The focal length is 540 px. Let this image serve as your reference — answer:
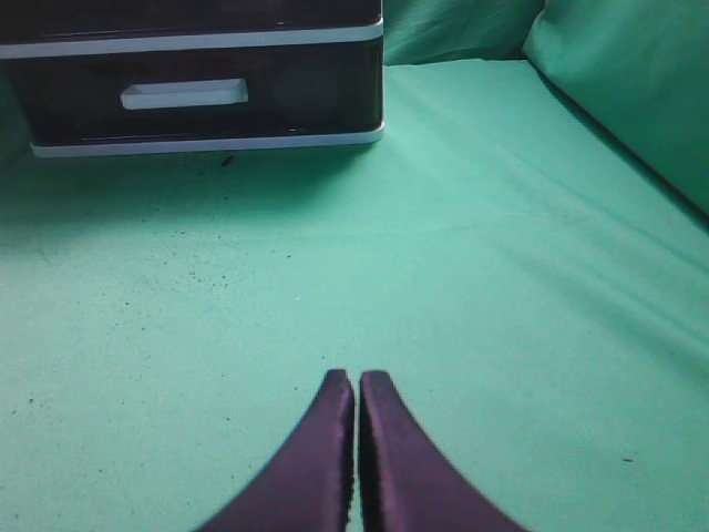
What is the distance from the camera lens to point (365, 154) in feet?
1.53

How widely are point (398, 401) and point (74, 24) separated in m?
0.46

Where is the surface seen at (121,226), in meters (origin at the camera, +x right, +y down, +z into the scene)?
(-0.174, -0.014, 0.404)

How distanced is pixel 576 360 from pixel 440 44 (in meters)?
0.47

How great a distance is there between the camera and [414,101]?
550 mm

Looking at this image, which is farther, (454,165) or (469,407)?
(454,165)

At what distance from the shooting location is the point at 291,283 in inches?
13.35

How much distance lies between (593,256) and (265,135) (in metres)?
0.29

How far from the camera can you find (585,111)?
0.50 m

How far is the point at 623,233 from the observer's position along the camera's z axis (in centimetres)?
35.3

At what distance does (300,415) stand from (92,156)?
1.175ft

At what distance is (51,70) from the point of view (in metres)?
0.46

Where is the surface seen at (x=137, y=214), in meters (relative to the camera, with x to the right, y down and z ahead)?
(-0.166, -0.024, 0.415)

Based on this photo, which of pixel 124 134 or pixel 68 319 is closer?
pixel 68 319

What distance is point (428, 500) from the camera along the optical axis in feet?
0.23

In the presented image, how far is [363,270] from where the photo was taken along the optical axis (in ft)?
1.13

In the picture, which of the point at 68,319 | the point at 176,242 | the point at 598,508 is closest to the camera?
the point at 598,508

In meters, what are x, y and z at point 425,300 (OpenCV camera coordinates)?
(0.040, 0.032, 0.318)

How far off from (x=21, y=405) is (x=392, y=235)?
0.765 ft

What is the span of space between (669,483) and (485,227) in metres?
0.19

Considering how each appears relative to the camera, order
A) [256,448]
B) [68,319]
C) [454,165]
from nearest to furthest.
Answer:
[256,448], [68,319], [454,165]

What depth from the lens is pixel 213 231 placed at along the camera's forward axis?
39.0 centimetres

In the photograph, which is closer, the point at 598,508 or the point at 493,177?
the point at 598,508
